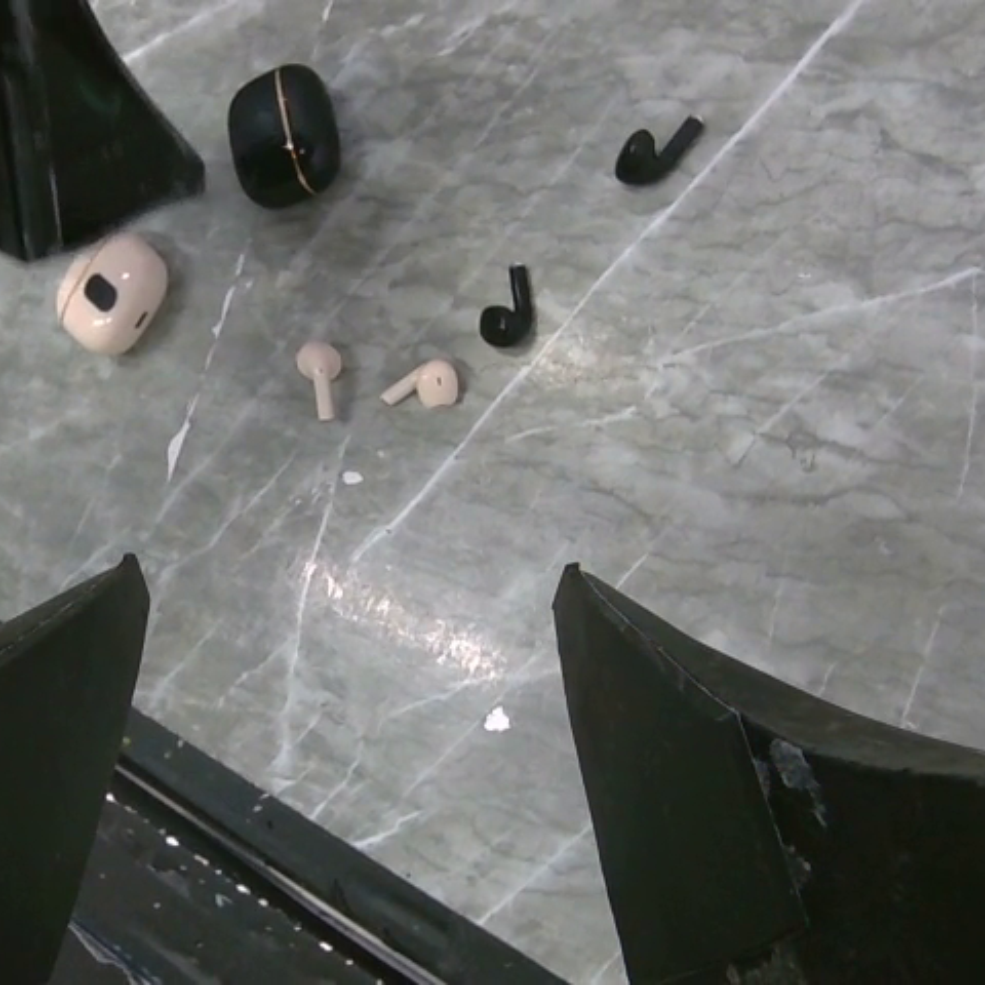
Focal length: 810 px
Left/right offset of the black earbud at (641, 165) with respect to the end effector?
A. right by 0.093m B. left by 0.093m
A.
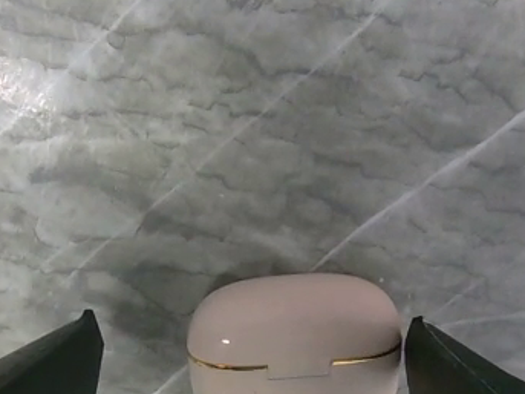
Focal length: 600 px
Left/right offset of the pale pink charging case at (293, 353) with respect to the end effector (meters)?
right by 0.010m
